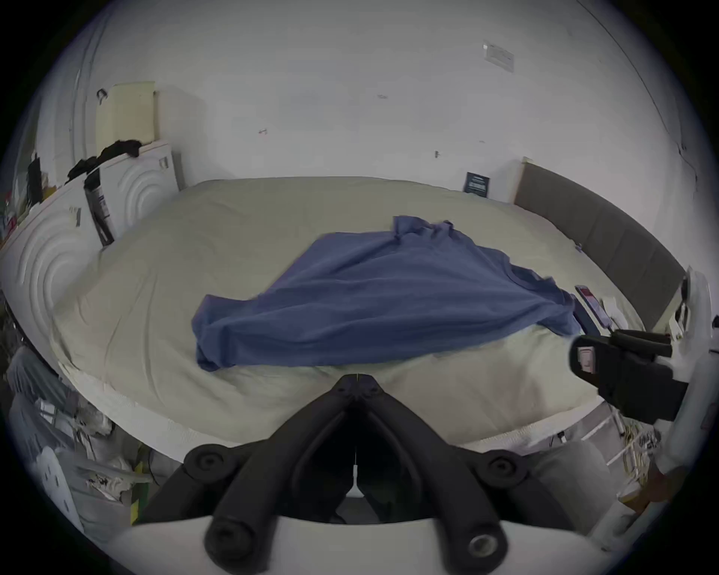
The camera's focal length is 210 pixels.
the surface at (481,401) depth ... 20.7 centimeters.
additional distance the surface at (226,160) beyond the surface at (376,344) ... 70.8 centimeters.
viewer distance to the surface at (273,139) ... 91.8 centimeters.
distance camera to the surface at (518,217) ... 79.4 centimeters.
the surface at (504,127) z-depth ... 83.5 centimeters.
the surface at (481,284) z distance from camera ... 34.3 centimeters.
